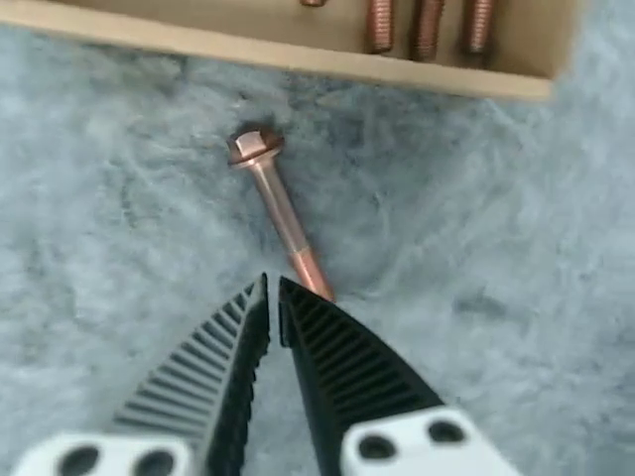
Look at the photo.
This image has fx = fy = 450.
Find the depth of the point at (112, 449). Its depth is about 71 millimeters.
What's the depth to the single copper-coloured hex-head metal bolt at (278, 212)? Approximately 157 millimeters.
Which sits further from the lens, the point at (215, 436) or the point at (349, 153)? The point at (349, 153) sits farther back.
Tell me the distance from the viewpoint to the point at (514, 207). Roughly 176 millimeters from the viewpoint.
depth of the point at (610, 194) The camera is 180 millimeters from the point at (610, 194).
